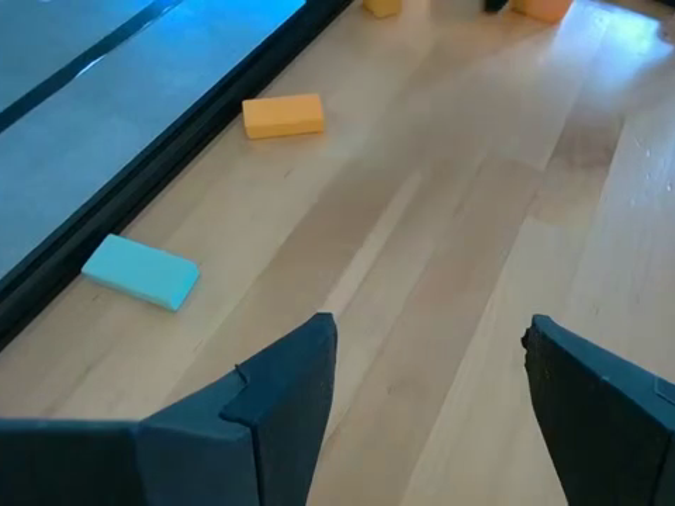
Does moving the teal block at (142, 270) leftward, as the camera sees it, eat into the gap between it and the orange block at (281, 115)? no
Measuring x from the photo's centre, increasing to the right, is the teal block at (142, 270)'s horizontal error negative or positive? negative
